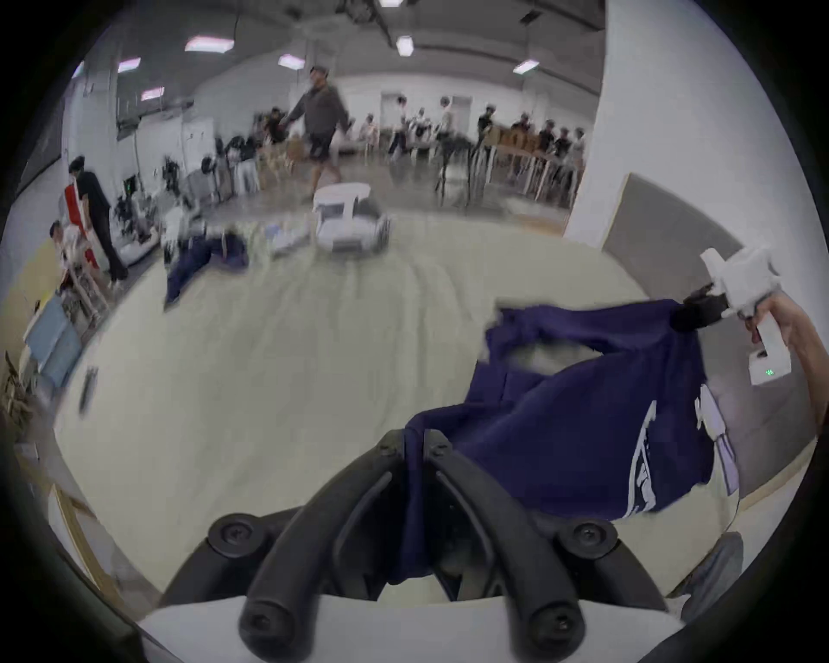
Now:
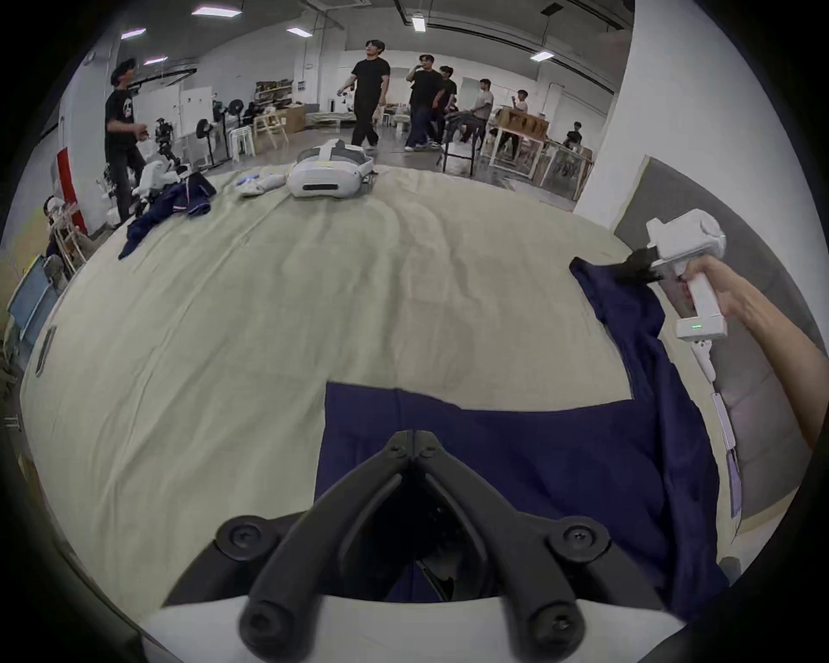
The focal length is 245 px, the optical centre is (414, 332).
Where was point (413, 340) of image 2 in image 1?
[441, 374]
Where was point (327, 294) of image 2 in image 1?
[374, 343]
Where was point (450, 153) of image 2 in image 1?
[447, 178]
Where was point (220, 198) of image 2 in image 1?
[254, 252]
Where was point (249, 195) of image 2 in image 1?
[284, 253]
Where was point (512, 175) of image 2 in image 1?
[508, 194]
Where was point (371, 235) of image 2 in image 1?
[398, 289]
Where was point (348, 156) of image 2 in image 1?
[367, 213]
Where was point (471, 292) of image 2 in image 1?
[479, 332]
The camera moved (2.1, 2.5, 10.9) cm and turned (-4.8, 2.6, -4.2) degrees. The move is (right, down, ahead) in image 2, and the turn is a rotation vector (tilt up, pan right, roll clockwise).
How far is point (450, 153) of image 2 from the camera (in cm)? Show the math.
Same point in image 1: (447, 178)
Lens distortion: too large to triangulate
Estimated depth ≈ 221.9 cm
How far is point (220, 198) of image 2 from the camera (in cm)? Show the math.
Same point in image 1: (254, 252)
Lens distortion: too large to triangulate
Estimated depth ≈ 43.8 cm
